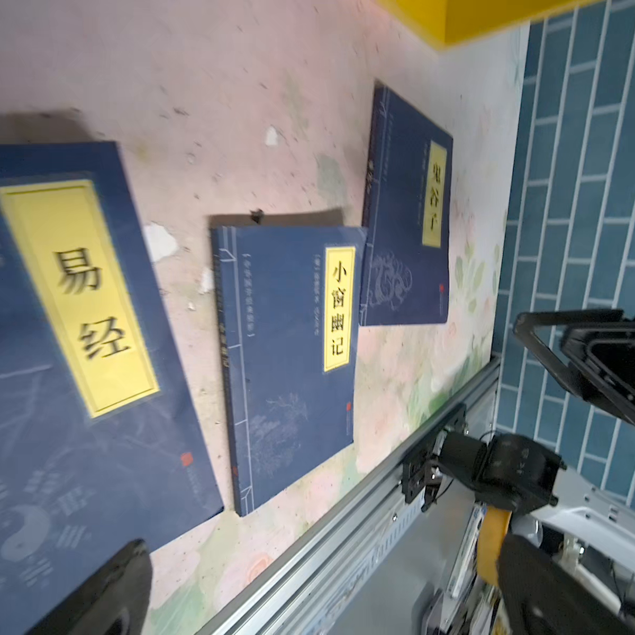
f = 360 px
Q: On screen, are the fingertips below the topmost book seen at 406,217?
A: yes
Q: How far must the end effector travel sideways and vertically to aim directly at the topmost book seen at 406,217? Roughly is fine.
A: right 76 millimetres, up 33 millimetres
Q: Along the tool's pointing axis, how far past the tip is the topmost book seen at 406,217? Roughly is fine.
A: ~285 millimetres
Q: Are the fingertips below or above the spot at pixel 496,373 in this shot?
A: below
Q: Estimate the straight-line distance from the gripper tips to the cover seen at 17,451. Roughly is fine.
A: ~132 millimetres
